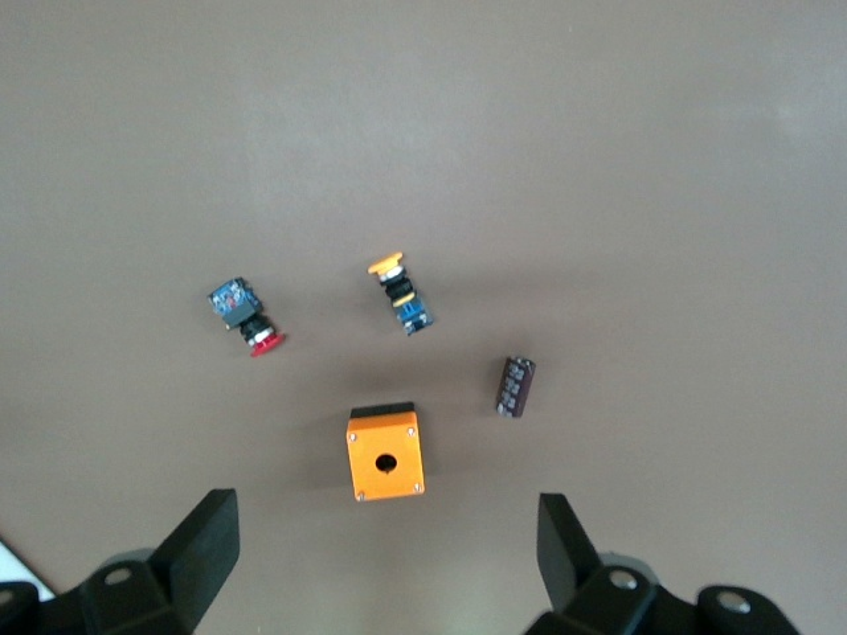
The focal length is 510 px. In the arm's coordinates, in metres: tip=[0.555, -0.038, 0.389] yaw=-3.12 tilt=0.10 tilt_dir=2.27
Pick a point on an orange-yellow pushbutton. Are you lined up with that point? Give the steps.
Orange-yellow pushbutton: at (384, 439)
Where the gripper would land: (390, 306)
Error right in the picture ~ -0.010 m
Error up in the picture ~ -0.127 m
Picture right, in the arm's axes = (cos(yaw), sin(yaw)) = (cos(-3.12), sin(-3.12)) = (-1.000, -0.022)
Picture up, in the arm's axes = (-sin(yaw), cos(yaw)) = (0.022, -1.000)
Move = error right * picture right + error up * picture up = -0.010 * (-1.000, -0.022) + (-0.127) * (0.022, -1.000) = (0.007, 0.127) m
New position = tip + move = (0.555, -0.038) + (0.007, 0.127) = (0.562, 0.089) m
Length of the move = sqrt(0.007**2 + 0.127**2) = 0.127 m
Lined up (within 0.02 m)? 0.127 >= 0.02, so no
